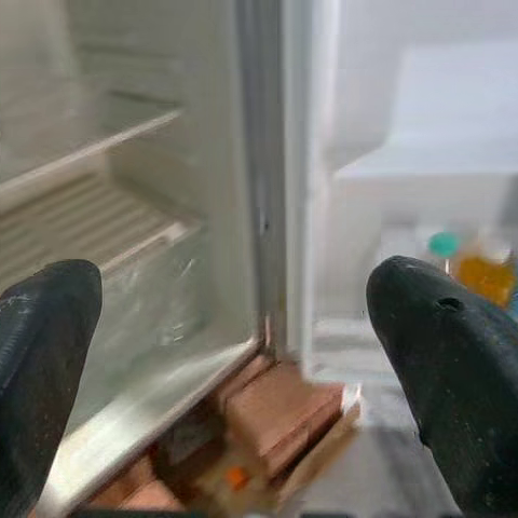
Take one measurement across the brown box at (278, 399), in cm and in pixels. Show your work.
Actual span: about 14.7 cm
Edge pixels: (258, 377), (313, 440)
Span in the image = sqrt((313 - 258)^2 + (440 - 377)^2) = 84 px
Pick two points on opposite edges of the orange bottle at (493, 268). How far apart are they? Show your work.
Actual span: about 6.3 cm
Edge pixels: (469, 255), (516, 282)
Span in the image = sqrt((516 - 469)^2 + (282 - 255)^2) = 54 px
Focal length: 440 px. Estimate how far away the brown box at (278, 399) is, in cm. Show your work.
Depth = focal length * actual span / span in the image = 440 * 14.7 / 84 = 77.0 cm
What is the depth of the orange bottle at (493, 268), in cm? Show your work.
Depth = focal length * actual span / span in the image = 440 * 6.3 / 54 = 51.3 cm
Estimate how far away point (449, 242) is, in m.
0.50
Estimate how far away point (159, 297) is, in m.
0.67
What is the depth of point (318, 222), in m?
0.48
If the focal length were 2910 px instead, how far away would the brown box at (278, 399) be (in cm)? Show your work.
Depth = focal length * actual span / span in the image = 2910 * 14.7 / 84 = 509.2 cm
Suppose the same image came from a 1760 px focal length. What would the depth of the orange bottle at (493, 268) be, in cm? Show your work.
Depth = focal length * actual span / span in the image = 1760 * 6.3 / 54 = 205.3 cm
